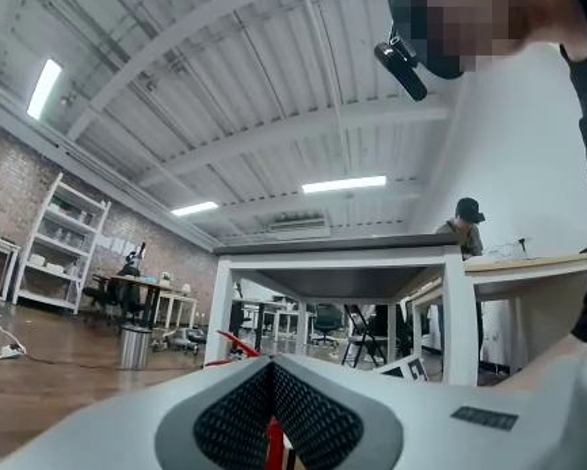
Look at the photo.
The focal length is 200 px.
Distance of the surface at column 96, row 239 from the lens in metres?
2.41
Could you estimate how far the surface at column 292, row 186 is from the camera in metres?
3.96
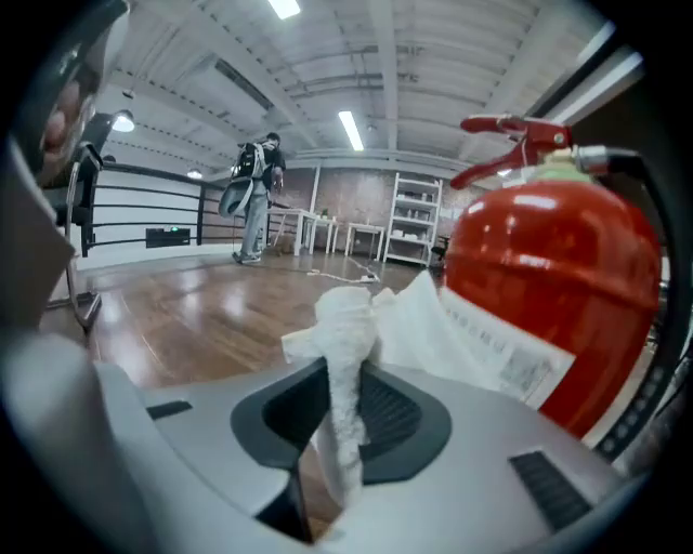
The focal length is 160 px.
Distance of the surface at column 232, row 307 from the lens in metres?
0.66
Could you estimate how far the surface at column 206, row 209 is from the camera in metres?
1.85
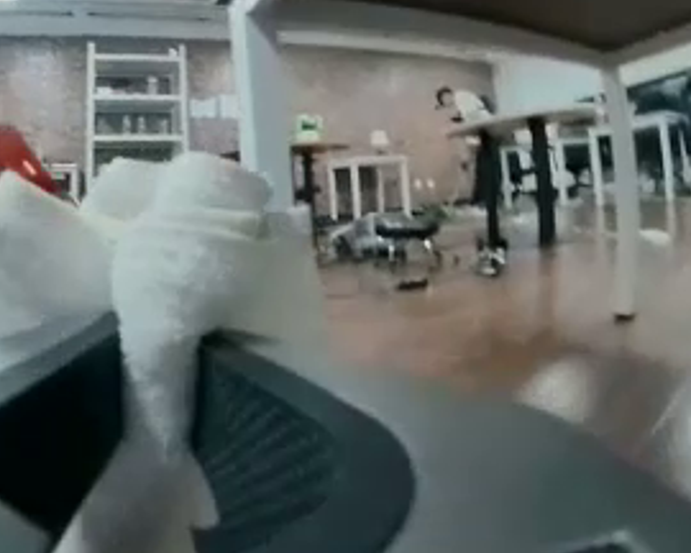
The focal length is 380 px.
Distance of the surface at column 154, row 11 from the lens in metres?
3.20
Could you estimate how far the surface at column 397, row 290 is from the camera in metres?
1.75
